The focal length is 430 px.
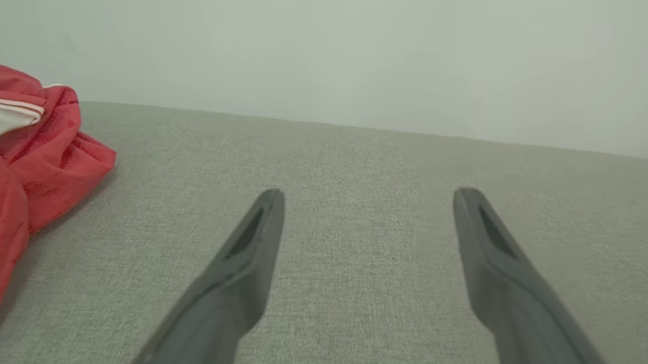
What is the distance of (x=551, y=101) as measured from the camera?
0.655 metres

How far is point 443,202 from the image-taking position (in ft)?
1.120

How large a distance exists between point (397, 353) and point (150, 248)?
0.164 m

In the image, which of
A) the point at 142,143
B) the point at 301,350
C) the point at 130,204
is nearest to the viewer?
the point at 301,350

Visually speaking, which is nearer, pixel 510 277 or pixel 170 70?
pixel 510 277

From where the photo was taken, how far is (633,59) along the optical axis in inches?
24.34

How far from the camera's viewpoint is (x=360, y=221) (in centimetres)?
31.0

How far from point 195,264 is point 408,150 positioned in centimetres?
24.8

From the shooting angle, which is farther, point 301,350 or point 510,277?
point 301,350

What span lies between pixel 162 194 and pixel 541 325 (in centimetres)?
29.9

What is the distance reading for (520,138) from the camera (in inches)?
26.97

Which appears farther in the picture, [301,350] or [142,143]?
[142,143]

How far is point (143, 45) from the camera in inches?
24.61

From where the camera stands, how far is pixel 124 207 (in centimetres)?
30.8

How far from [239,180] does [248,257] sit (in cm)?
26.6

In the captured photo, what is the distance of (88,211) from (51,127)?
0.232 feet

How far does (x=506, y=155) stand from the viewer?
45.2 cm

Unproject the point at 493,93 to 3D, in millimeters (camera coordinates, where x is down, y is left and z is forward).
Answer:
(-141, -269, 651)

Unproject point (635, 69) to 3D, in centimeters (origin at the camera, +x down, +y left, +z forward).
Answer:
(-18.2, -49.8, 62.6)

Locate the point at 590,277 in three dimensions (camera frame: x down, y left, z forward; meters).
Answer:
(0.068, -0.188, 0.279)

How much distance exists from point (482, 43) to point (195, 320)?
2.107 feet

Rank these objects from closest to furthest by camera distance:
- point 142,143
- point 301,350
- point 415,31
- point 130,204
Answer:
point 301,350 → point 130,204 → point 142,143 → point 415,31

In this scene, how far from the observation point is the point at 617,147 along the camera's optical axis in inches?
27.05
